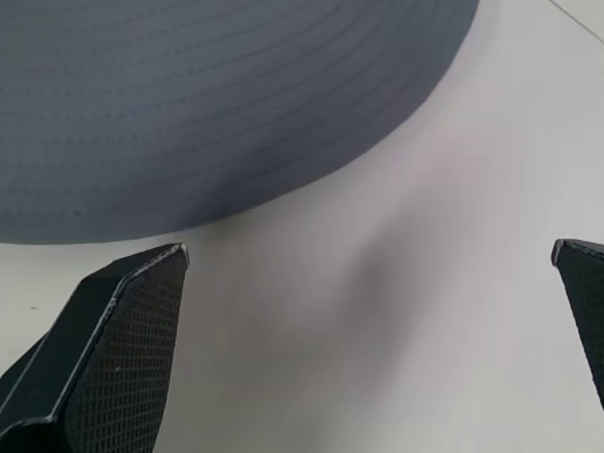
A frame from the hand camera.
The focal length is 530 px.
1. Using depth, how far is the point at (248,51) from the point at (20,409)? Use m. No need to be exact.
It's about 0.12 meters.
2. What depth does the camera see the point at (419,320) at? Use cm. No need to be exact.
Depth: 17 centimeters.
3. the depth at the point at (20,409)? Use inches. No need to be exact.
The point at (20,409) sits about 2 inches away.
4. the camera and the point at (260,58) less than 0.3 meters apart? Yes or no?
yes
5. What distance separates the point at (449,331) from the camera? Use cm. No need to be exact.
I'd estimate 17 centimeters.
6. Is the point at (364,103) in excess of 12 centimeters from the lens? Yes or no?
yes
